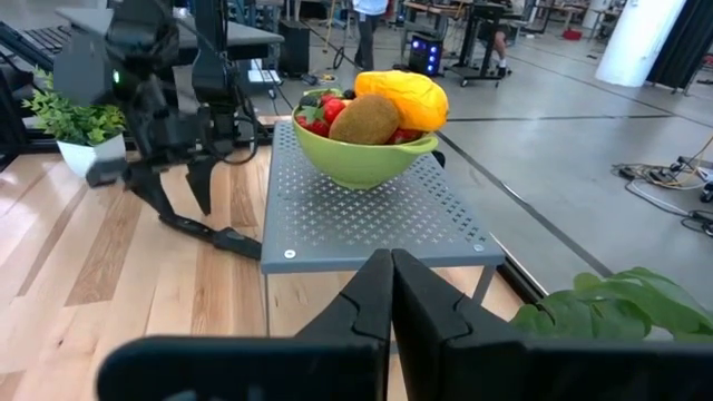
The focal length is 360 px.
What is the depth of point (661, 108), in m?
4.837
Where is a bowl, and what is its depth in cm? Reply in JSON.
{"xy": [360, 166], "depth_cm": 35.5}
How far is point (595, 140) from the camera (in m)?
3.619
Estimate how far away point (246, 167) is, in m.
0.704
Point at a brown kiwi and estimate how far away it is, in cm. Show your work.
Location: (364, 124)
Edge pixels: (335, 119), (399, 119)
Size in the image = 399 − 335 = 64 px
Physical size ≈ 6.3 cm
Distance = focal length × physical size / size in the image = 360 × 6.3 / 64 = 35.4 cm
